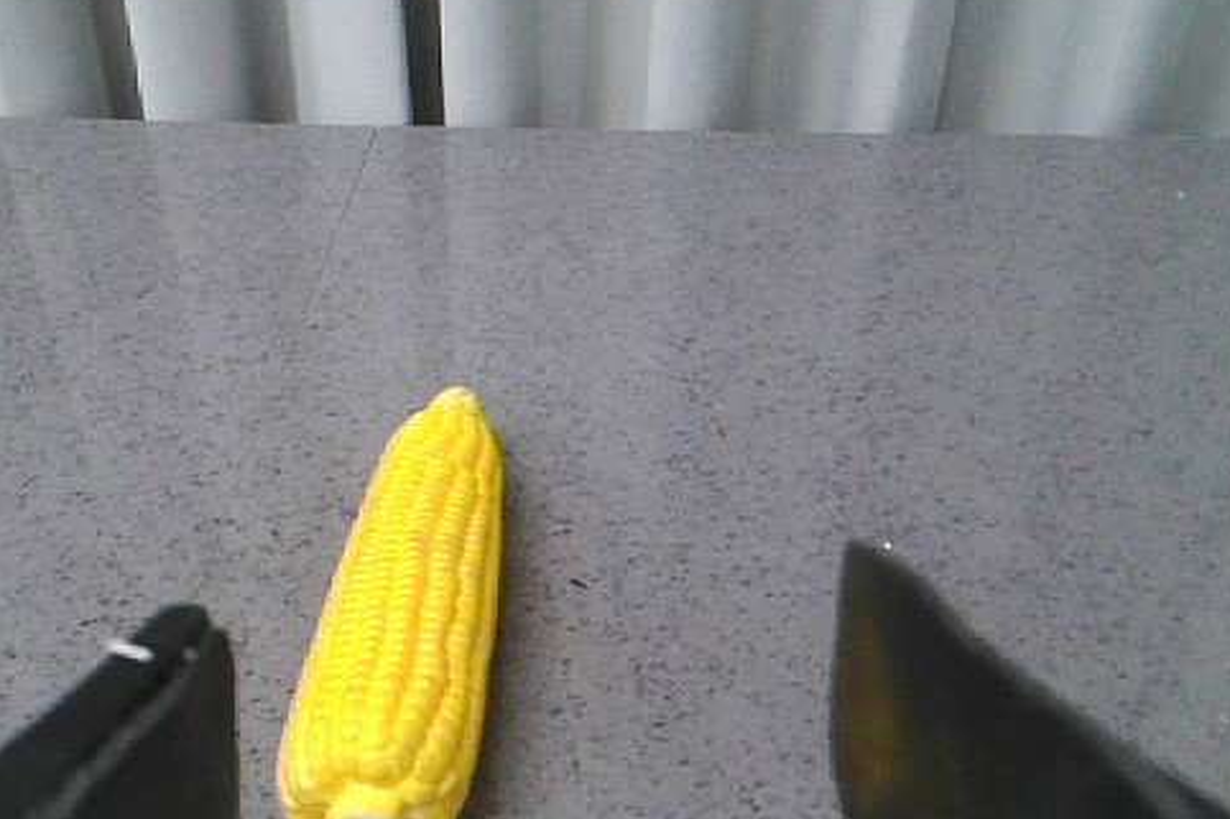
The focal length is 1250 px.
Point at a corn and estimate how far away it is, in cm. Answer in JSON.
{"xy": [381, 741], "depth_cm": 30.4}
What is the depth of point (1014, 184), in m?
0.65
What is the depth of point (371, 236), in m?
0.61
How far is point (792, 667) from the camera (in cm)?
38.2
